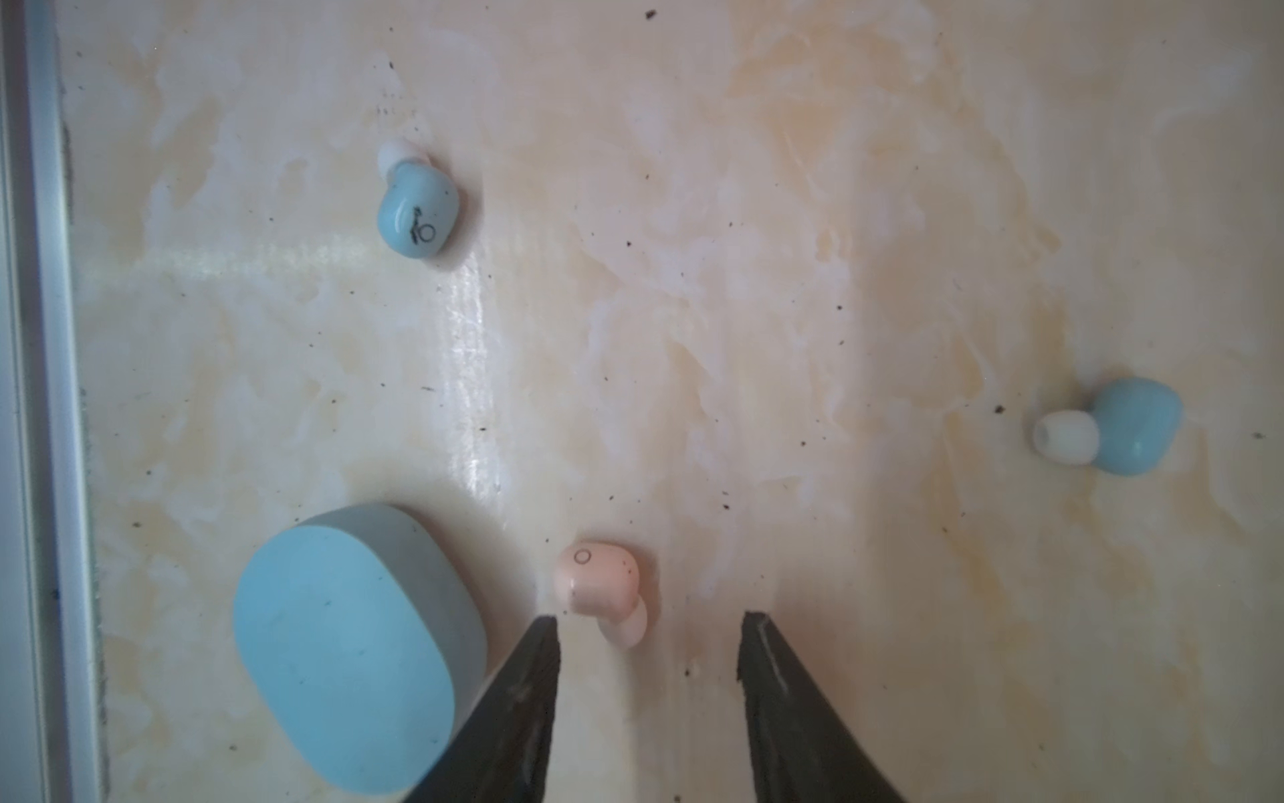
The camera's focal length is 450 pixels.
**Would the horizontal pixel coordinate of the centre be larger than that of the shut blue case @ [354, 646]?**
Yes

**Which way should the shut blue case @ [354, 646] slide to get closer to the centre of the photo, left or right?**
Right

